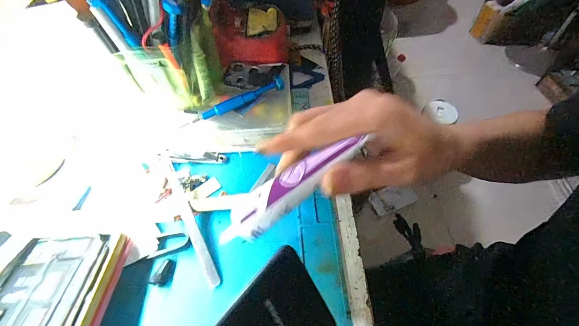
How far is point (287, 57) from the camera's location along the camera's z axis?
0.357 metres

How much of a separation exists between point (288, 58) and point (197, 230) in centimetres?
23.7

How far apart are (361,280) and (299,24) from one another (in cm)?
33.9

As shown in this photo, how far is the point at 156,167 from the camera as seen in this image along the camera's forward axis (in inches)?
11.33

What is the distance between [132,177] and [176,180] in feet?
0.142

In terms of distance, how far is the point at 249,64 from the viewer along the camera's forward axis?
13.09 inches

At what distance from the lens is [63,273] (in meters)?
0.214

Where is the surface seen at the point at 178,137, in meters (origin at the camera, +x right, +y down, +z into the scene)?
(-0.119, -0.028, 0.303)

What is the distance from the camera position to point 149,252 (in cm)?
23.8

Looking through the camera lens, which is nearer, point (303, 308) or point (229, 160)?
point (303, 308)

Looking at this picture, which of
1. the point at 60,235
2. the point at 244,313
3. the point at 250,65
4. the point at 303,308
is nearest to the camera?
the point at 244,313

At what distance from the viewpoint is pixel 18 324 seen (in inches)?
7.60

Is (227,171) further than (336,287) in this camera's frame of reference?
Yes

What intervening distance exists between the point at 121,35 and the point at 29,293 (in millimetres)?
210

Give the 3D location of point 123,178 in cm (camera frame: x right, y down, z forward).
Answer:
(-16.4, 1.5, 27.9)

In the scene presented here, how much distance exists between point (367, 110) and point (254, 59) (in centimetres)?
19.1

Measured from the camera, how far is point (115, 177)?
0.279 metres

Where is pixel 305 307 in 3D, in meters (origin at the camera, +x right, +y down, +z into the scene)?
(0.010, 0.093, 0.181)

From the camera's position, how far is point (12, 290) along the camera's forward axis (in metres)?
0.214

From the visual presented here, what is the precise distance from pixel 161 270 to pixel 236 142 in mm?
140

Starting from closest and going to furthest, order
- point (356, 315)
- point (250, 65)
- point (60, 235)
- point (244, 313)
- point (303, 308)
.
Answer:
point (244, 313), point (303, 308), point (356, 315), point (60, 235), point (250, 65)

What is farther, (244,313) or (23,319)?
(23,319)

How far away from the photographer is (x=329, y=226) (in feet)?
0.816
